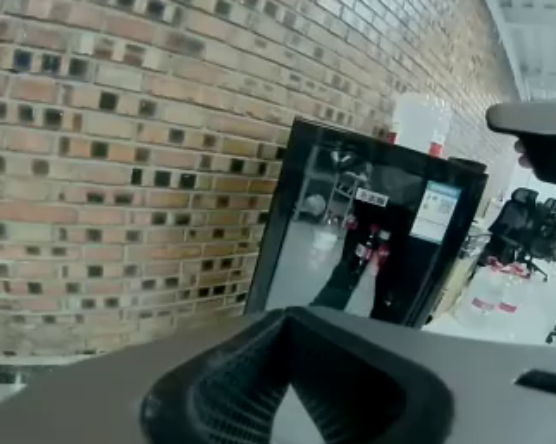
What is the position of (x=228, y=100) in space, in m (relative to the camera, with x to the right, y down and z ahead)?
(-0.144, -0.339, 0.673)

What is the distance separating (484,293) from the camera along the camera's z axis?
5.277ft

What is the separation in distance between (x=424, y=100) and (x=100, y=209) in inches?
47.99

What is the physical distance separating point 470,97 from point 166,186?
87.35 inches

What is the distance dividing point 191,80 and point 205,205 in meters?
0.38

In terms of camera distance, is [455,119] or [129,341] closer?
[129,341]

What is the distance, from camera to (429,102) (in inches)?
35.61

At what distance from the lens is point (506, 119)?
0.18m

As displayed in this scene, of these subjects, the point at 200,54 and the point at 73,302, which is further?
the point at 73,302

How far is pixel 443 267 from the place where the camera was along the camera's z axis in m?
0.47

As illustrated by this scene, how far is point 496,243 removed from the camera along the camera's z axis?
1943 millimetres

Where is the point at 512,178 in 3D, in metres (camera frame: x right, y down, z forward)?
(4.573, -0.645, 4.004)

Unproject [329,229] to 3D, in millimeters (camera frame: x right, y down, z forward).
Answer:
(103, 17, 520)

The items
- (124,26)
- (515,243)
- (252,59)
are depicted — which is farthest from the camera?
(515,243)

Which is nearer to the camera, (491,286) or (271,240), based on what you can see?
(271,240)

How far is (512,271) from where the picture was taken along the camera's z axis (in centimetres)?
160.2

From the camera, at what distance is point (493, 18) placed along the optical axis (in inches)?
55.53

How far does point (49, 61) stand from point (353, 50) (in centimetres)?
96.3

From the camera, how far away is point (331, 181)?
1.584ft

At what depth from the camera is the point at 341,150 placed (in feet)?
1.50

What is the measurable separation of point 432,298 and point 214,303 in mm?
778

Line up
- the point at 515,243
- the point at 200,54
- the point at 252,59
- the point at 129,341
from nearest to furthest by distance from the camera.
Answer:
1. the point at 200,54
2. the point at 252,59
3. the point at 129,341
4. the point at 515,243

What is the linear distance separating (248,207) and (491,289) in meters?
1.86
